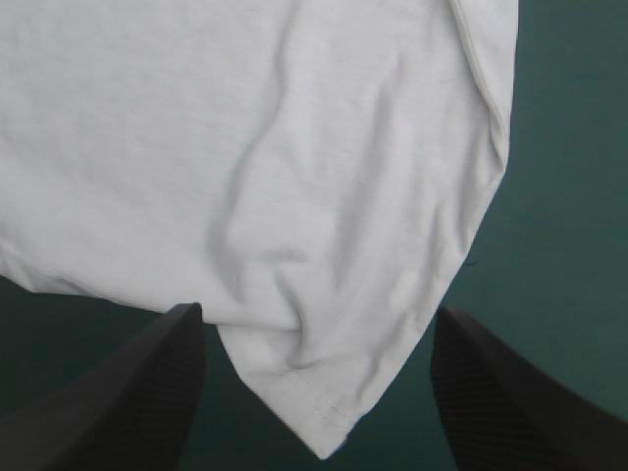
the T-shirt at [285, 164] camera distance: 25.8 centimeters
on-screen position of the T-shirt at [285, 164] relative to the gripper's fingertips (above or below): above
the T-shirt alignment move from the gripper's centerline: left: 1.7 centimeters and up: 0.6 centimeters
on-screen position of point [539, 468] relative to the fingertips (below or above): below
